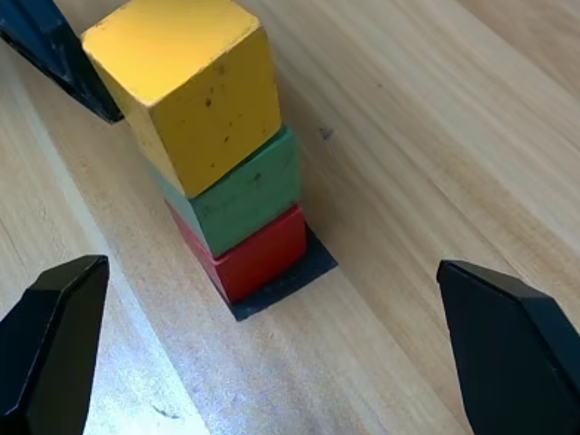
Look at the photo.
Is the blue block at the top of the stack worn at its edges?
The block at the top of the stack is yellow, not blue, and its edges do look worn.
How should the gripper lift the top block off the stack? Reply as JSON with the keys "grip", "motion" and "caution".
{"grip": "close gently on two opposite sides", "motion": "lift straight up slowly", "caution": "avoid knocking the blocks underneath"}
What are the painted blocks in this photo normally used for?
They are normally used as toys for stacking and building.
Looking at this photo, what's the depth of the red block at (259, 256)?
Maybe 23.3 cm.
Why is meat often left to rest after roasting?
Resting lets the juices settle so that less runs out when the meat is cut.
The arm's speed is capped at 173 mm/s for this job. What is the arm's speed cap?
173 mm/s
